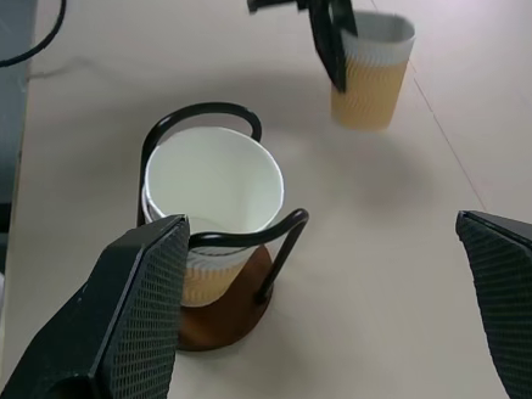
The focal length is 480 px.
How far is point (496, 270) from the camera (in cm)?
8.9
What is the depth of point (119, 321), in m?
0.066
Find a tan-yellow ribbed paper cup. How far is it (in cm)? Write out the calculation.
Pixel: (379, 49)
Edges: (362, 129), (381, 13)
Size in the image = √((381 - 362)² + (129 - 13)²) = 118 px
True size ≈ 9.5 cm
Depth = focal length × true size / size in the image = 480 × 9.5 / 118 = 38.6 cm
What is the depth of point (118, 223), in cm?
34.2
